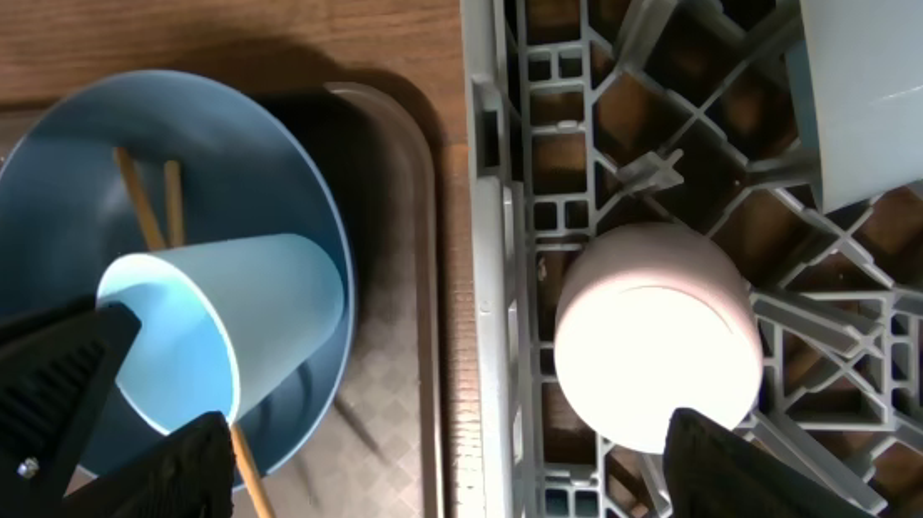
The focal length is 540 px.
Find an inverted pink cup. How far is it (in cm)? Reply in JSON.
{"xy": [659, 345], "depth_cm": 15.2}
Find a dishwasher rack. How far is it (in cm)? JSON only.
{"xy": [609, 96], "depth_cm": 24.7}
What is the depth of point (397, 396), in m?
0.281
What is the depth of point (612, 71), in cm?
23.1
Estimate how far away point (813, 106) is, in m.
0.130
